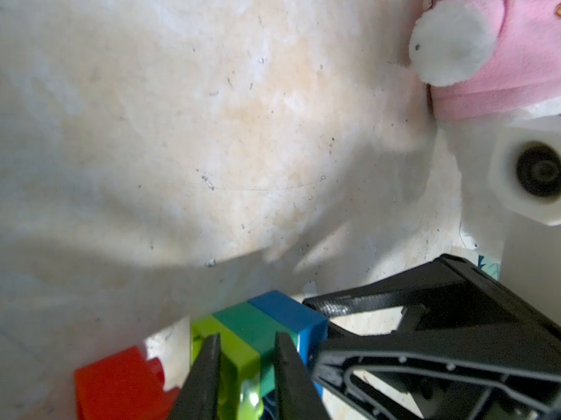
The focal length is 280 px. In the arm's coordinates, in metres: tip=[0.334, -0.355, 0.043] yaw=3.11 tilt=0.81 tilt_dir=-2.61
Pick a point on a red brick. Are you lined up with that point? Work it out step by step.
Red brick: pixel (117, 391)
Spot straight below the gripper: (251, 346)
Error right in the picture ≈ -0.040 m
Error up in the picture ≈ -0.002 m
Picture right, in the arm's axes = (cos(yaw), sin(yaw)) = (cos(3.11), sin(3.11)) = (-1.000, 0.032)
Picture up, in the arm's axes = (-sin(yaw), cos(yaw)) = (-0.032, -1.000)
Move = error right × picture right + error up × picture up = -0.040 × (-1.000, 0.032) + (-0.002) × (-0.032, -1.000) = (0.040, 0.001) m
Target = tip + move = (0.334, -0.355) + (0.040, 0.001) = (0.374, -0.354) m
Distance to move = √(0.040² + 0.001²) = 0.040 m
Lined up (within 0.02 m)? 0.040 ≥ 0.02, so no
